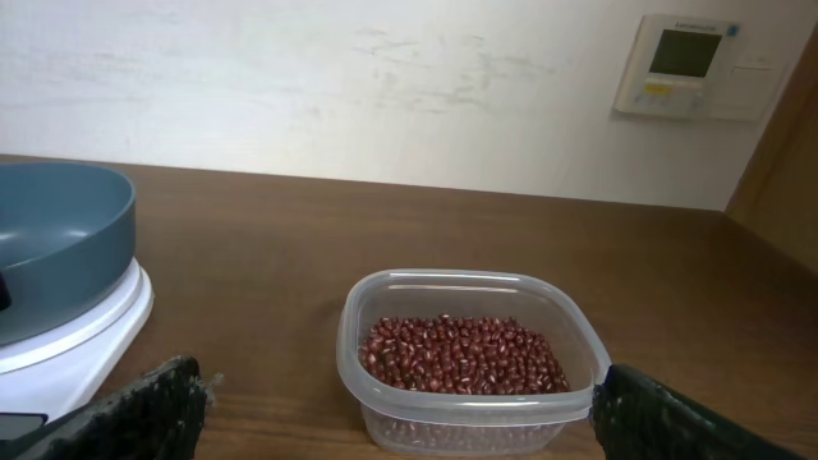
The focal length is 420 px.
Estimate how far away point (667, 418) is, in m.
0.071
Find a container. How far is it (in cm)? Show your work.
Position in the image: (424, 423)
Edge pixels: (338, 362), (609, 362)
Apparent size = 609 - 338 = 271 px
Physical size ≈ 15.7 cm
Distance = focal length · physical size / apparent size = 420 · 15.7 / 271 = 24.3 cm
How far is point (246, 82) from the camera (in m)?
0.550
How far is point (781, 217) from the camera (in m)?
0.579
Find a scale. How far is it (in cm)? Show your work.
Position in the image: (58, 363)
Edge pixels: (54, 328), (95, 391)
Apparent size = √((95 - 54)² + (391 - 328)²) = 75 px
Physical size ≈ 4.8 cm
Distance = focal length · physical size / apparent size = 420 · 4.8 / 75 = 26.9 cm
